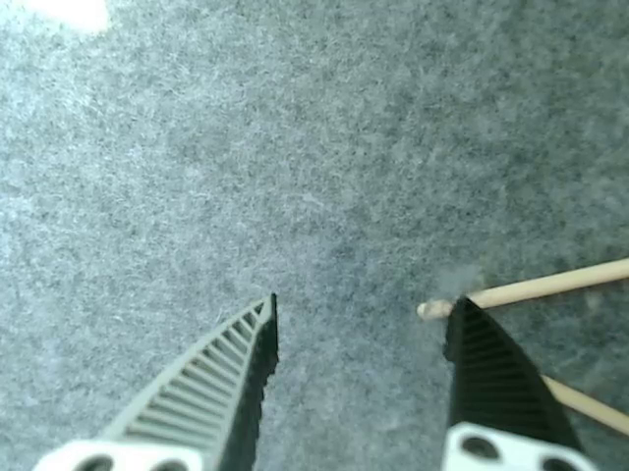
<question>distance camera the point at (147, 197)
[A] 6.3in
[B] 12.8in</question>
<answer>[A] 6.3in</answer>
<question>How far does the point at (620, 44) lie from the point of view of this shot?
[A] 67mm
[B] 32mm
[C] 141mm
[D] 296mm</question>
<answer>[C] 141mm</answer>
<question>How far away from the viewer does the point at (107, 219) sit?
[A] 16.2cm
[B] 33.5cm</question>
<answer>[A] 16.2cm</answer>
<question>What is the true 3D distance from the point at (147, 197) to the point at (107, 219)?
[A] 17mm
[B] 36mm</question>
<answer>[A] 17mm</answer>
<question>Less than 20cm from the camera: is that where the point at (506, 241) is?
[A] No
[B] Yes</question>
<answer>[B] Yes</answer>
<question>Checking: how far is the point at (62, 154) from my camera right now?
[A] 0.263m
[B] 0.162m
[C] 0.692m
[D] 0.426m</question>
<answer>[B] 0.162m</answer>
